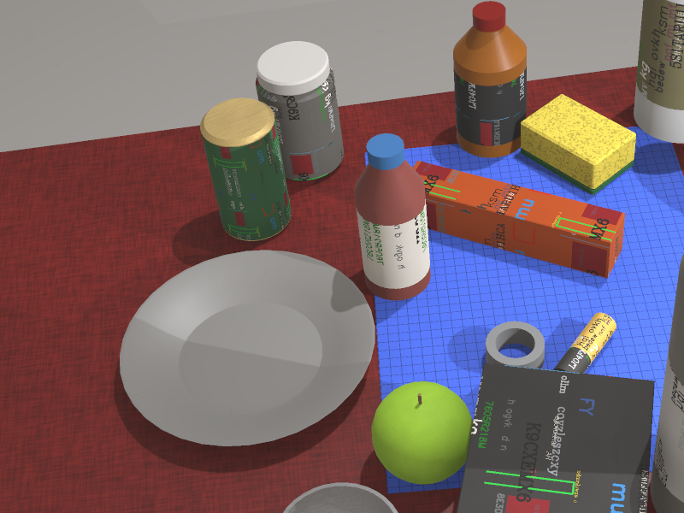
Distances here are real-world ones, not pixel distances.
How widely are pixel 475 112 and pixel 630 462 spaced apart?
1.418 ft

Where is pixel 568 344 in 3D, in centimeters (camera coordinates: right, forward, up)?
(18.7, 101.6, -7.2)

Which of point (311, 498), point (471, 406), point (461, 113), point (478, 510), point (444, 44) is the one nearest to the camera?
point (478, 510)

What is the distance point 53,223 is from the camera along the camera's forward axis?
118.7 cm

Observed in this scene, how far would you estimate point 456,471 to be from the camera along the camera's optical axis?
2.993 ft

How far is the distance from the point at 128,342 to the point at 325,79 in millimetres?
299

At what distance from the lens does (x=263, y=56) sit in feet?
3.74

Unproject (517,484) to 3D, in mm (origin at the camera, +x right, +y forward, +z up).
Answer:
(118, 825, -153)

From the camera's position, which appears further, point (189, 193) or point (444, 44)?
point (444, 44)

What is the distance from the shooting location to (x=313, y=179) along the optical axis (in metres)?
1.19

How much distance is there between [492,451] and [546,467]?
39 millimetres

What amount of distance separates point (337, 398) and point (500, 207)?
23.3 centimetres

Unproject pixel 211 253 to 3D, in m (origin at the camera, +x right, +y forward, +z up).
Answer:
(-0.120, 1.135, 0.003)

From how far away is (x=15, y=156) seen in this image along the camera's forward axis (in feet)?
4.15

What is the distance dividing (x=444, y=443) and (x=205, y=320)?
277mm

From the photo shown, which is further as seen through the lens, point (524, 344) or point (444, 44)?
point (444, 44)

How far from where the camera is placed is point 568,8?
2.92 meters

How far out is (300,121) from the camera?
113.4 centimetres

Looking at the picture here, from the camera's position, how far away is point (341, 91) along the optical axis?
277.5cm

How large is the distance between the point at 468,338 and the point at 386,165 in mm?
166

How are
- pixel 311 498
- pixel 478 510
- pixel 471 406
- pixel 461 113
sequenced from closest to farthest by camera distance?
pixel 478 510
pixel 311 498
pixel 471 406
pixel 461 113

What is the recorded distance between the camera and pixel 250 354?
1038 millimetres
